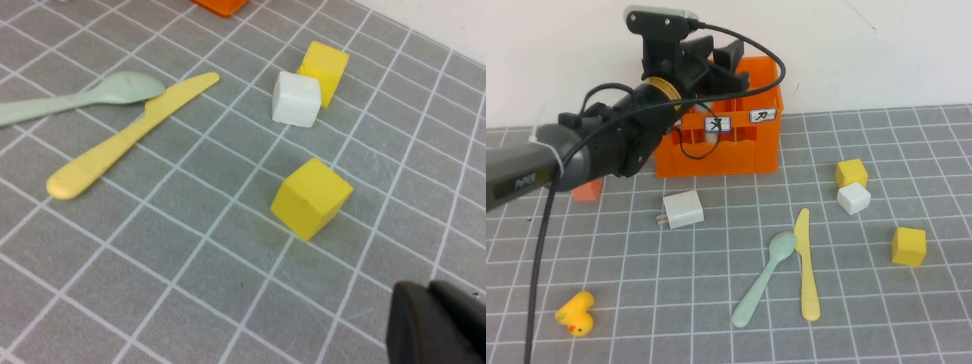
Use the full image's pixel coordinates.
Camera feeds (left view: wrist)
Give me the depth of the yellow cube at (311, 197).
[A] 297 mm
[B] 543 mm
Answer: A
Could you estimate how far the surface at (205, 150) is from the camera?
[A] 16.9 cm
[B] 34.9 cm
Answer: B
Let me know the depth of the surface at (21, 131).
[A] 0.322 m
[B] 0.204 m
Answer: A
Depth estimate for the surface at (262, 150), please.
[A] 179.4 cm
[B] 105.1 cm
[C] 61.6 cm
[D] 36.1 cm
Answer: D
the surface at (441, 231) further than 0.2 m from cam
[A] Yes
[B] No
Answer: A
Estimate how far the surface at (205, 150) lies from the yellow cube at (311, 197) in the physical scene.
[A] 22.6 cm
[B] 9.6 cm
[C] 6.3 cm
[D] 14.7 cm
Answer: B
